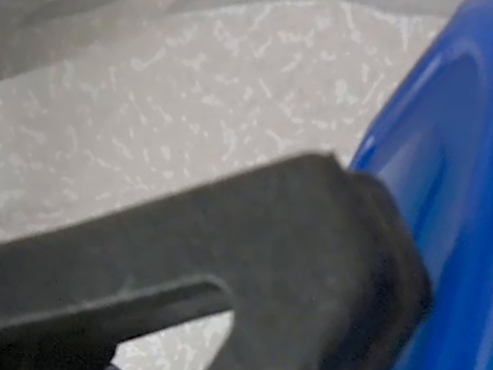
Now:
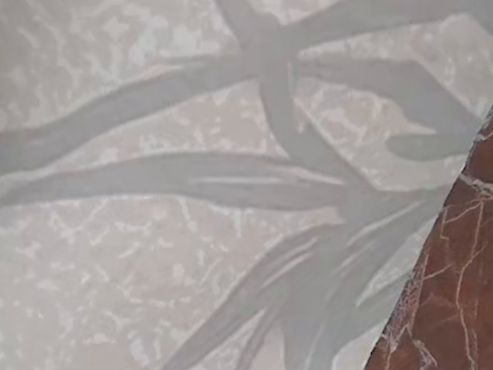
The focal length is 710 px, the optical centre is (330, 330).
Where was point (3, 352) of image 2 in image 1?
[172, 170]
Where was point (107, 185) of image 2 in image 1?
out of view
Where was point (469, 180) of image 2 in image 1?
out of view
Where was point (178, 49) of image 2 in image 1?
out of view
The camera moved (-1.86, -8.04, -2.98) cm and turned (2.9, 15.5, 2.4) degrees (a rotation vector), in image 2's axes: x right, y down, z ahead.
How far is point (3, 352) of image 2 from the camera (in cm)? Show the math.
In image 1: (172, 170)
Lens distortion: small, but non-square pixels can throw off triangulation
Depth by eye ~ 45.0 cm
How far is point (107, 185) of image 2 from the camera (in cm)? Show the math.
In image 1: out of view, so can't triangulate
Depth by eye ~ 43.3 cm
